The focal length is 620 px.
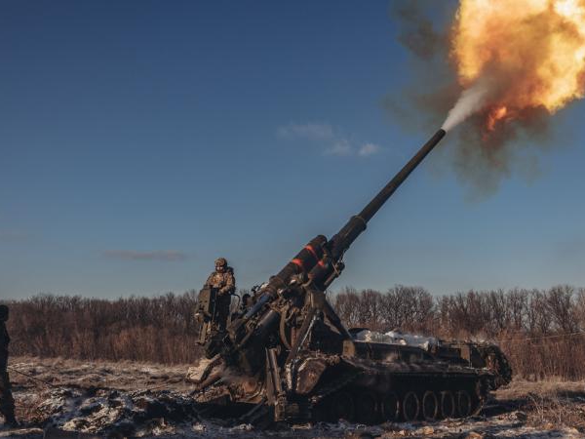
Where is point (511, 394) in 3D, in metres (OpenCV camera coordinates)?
(7.07, 5.66, 19.89)

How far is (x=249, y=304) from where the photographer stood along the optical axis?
41.9 ft

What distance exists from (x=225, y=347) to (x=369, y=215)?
15.0 feet

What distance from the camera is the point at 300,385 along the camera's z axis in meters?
11.2

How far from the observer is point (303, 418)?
1108cm

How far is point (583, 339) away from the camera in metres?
32.1

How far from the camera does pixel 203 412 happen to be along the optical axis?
11458mm

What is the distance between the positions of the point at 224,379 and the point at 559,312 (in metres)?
36.9

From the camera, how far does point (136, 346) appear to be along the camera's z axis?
3296 cm

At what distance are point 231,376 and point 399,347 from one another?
3.76 m

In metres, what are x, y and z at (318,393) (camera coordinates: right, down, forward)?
(0.48, 3.20, 11.46)

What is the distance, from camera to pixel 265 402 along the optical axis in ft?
37.5

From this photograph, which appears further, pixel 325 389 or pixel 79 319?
pixel 79 319

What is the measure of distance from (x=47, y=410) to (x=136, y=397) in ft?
5.01

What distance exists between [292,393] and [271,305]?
1943 millimetres

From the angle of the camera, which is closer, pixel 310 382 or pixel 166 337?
pixel 310 382

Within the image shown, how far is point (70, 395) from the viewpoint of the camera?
11137 millimetres

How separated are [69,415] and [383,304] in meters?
42.0

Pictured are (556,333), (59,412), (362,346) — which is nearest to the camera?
(59,412)

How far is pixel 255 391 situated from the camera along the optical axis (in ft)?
39.0

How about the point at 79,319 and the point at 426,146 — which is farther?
the point at 79,319

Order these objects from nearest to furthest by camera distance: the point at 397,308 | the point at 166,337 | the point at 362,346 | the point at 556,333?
the point at 362,346 → the point at 166,337 → the point at 556,333 → the point at 397,308

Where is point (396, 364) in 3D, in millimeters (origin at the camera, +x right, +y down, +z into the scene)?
(2170, 3027, 12962)
